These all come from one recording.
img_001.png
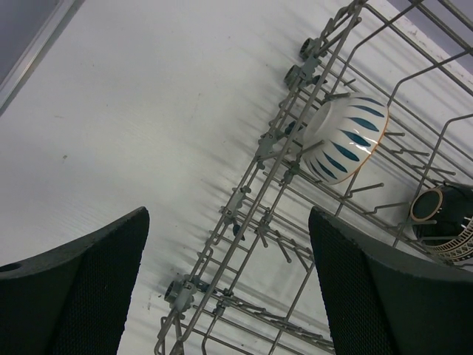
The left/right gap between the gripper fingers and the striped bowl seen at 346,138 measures 11.5 cm right.
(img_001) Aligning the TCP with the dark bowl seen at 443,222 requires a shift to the right.
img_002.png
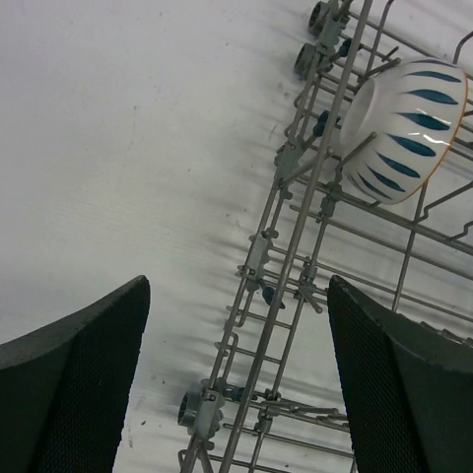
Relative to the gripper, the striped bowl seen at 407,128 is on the right.
